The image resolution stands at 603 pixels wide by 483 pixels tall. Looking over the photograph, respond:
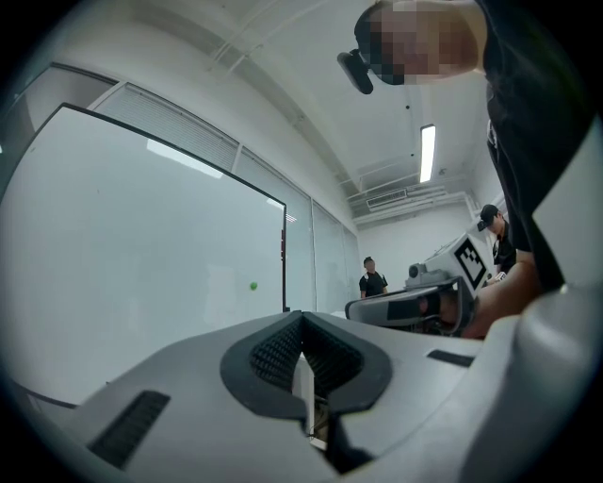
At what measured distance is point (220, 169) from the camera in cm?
53.3

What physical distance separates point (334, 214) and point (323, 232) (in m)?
0.626

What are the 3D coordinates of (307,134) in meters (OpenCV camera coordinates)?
(0.087, -1.824, 2.080)

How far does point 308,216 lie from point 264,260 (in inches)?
50.15

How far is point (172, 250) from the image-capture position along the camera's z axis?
35.5 centimetres

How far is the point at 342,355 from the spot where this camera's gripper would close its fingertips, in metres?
0.051

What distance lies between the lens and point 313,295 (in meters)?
1.559

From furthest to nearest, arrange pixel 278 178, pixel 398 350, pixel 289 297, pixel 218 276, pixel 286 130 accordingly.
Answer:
pixel 286 130, pixel 278 178, pixel 289 297, pixel 218 276, pixel 398 350

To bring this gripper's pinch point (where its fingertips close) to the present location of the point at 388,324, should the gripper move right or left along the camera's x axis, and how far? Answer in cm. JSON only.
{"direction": "right", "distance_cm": 7.6}

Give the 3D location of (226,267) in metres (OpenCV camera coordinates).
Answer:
(-0.286, 0.097, 0.494)

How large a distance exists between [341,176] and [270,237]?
9.575 ft

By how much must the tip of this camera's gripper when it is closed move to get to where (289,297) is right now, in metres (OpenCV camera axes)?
(-0.125, 0.459, 1.138)

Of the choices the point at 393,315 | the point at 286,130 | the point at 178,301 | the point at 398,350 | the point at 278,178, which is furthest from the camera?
the point at 286,130

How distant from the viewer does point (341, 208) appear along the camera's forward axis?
9.730 ft

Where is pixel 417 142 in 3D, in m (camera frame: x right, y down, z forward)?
(2.141, -1.837, 1.885)

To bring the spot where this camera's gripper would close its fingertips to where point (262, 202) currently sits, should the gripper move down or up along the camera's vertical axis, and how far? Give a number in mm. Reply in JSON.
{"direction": "up", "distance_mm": 257}

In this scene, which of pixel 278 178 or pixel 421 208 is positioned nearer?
pixel 278 178

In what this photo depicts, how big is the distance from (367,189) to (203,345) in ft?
12.610

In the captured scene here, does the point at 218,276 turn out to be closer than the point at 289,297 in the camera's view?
Yes

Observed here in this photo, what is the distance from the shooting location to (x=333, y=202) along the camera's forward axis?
262.6 centimetres

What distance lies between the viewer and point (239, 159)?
1071mm

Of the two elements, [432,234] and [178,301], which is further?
[432,234]

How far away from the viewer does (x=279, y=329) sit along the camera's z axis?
0.254ft

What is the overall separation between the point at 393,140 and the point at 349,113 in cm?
98.1

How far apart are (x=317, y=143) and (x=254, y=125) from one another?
1.372m

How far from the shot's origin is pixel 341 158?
243.9 centimetres

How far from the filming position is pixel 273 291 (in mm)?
648
